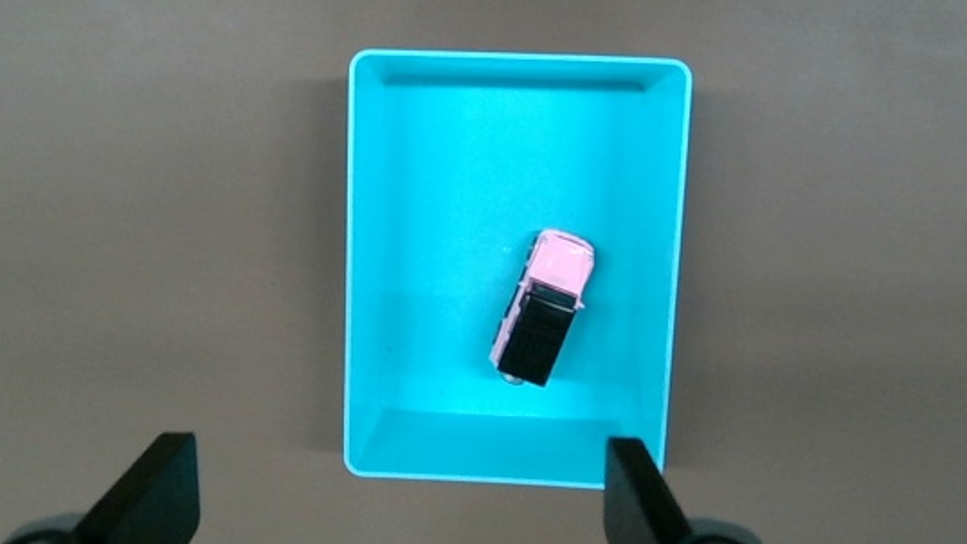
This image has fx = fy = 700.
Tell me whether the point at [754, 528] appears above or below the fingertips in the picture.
Below
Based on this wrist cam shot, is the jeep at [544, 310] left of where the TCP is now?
No
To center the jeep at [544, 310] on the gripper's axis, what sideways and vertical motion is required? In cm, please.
Right by 8.7 centimeters, then down by 7.6 centimeters
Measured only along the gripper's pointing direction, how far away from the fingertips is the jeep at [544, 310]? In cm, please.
39.2 centimeters
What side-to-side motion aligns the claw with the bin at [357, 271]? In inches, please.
Left by 2.3 inches
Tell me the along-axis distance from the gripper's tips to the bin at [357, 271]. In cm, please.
36.6 centimeters
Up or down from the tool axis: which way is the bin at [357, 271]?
Down
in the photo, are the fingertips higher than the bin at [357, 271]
No
